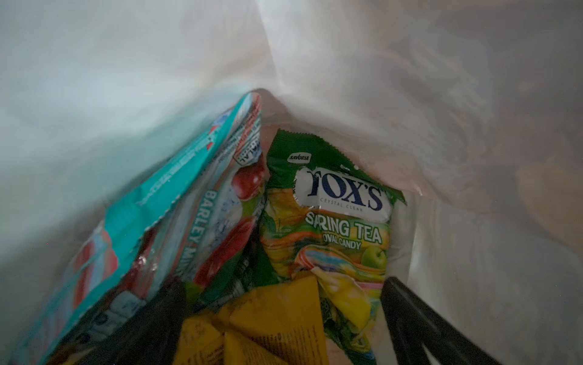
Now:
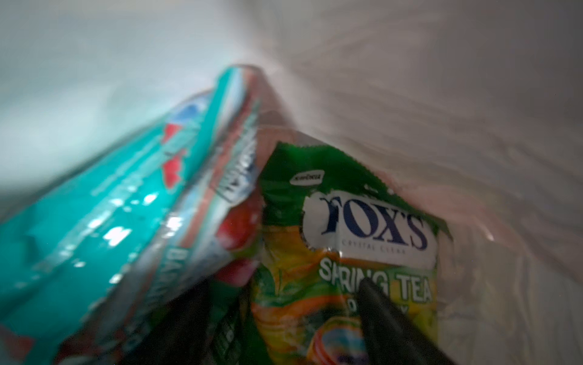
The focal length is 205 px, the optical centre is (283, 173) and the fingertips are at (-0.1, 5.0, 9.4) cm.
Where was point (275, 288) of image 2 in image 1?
[276, 228]
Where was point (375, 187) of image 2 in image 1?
[348, 166]
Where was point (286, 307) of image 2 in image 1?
[283, 237]
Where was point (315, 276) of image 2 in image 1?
[302, 221]
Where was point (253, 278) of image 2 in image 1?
[261, 222]
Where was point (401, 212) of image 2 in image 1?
[365, 184]
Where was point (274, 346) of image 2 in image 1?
[274, 258]
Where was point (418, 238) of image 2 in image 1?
[375, 202]
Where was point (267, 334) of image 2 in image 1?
[270, 251]
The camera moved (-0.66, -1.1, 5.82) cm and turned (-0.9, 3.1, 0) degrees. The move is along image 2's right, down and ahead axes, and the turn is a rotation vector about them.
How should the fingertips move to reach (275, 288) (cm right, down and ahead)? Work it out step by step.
Same point in image 1: (276, 228)
Lens distortion: small
Without the rotation = (276, 228) rotated by (0.9, -3.1, 0) degrees = (265, 225)
Parallax in y = 225 - 288 = -63 px
Pixels from centre = 225 - 173 = 52 px
Depth = (focal length * move down - pixels from centre * move ahead) / parallax = (205 * (-1.1) - 52 * 5.82) / (-63) = (-225.5 - 302.64) / (-63) = -528.14 / (-63) = 8.4 cm
Right of the camera: about -0.3 cm
Down from the camera: about 4.4 cm
Offset = (right, down, depth) - fingertips = (-0.3, 4.4, 8.4) - (-0.1, 5.0, 9.4) = (-0.2, -0.6, -1.0) cm
Between the fingers? maybe
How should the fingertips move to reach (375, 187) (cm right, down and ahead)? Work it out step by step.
Same point in image 1: (348, 166)
Lens distortion: small
Without the rotation = (348, 166) rotated by (0.9, -3.1, 0) degrees = (336, 163)
Parallax in x = 336 - 375 = -39 px
Pixels from centre = 336 - 283 = 53 px
Depth = (focal length * move right - pixels from centre * move ahead) / parallax = (205 * (-0.66) - 53 * 5.82) / (-39) = (-135.3 - 308.46) / (-39) = -443.76 / (-39) = 11.4 cm
Right of the camera = (x - centre x) * depth / focal length = (375 - 283) * 11.4 / 205 = 5.1 cm
Down from the camera = (y - centre y) * depth / focal length = (187 - 173) * 11.4 / 205 = 0.8 cm
Offset = (right, down, depth) - fingertips = (5.1, 0.8, 11.4) - (-0.1, 5.0, 9.4) = (5.2, -4.2, 2.0) cm
Between the fingers? no
